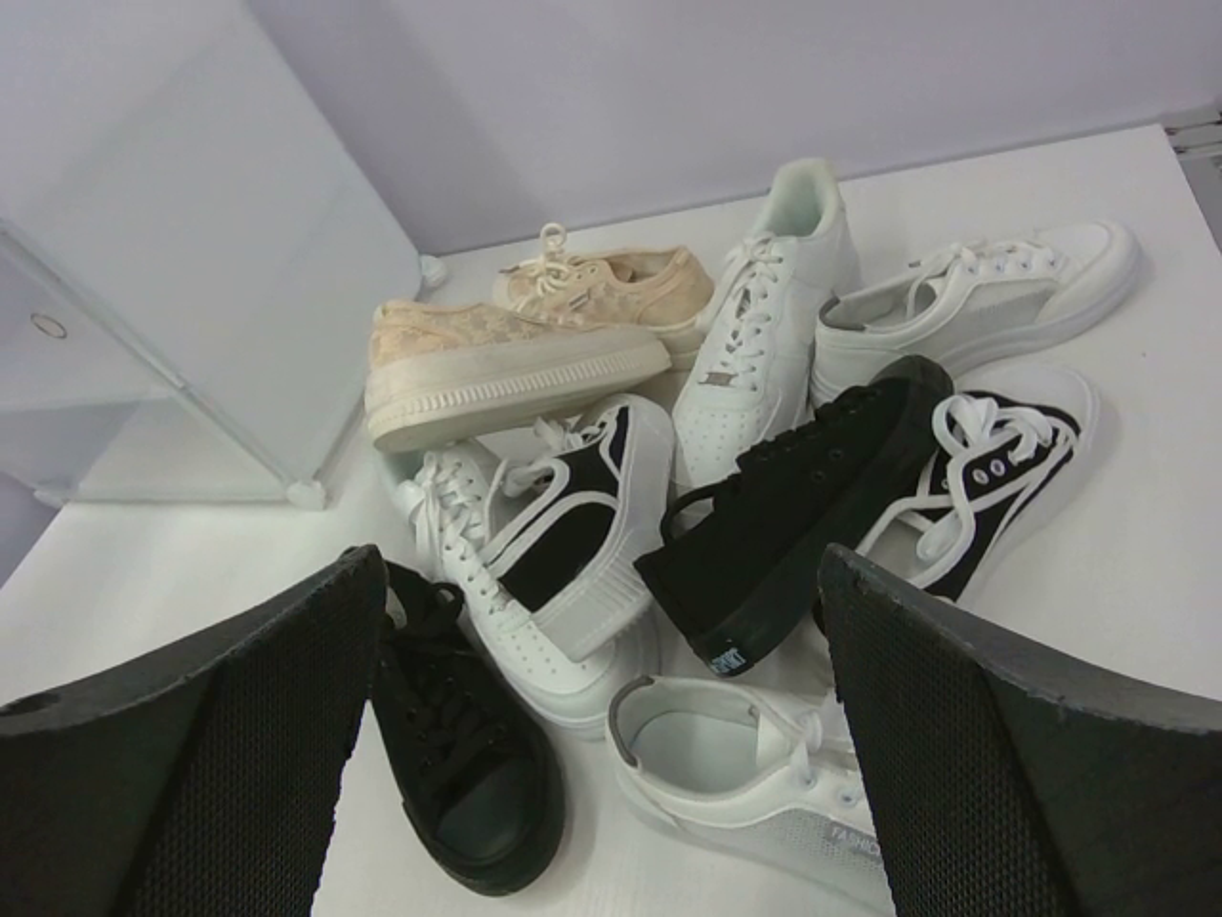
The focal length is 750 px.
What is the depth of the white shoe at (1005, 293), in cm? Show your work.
Actual span ≈ 22.8 cm
Edge pixels: (818, 353), (1139, 252)
Span in the image = √((1139 − 818)² + (353 − 252)²) = 337 px
Distance from the camera = focal length × actual span / span in the image = 750 × 22.8 / 337 = 50.7 cm
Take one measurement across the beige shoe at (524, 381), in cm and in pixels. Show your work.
Actual span ≈ 17.7 cm
Edge pixels: (370, 374), (631, 387)
Span in the image = √((631 − 370)² + (387 − 374)²) = 261 px
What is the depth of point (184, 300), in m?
0.538
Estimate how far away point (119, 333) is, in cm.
52.5
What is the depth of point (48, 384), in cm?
62.8
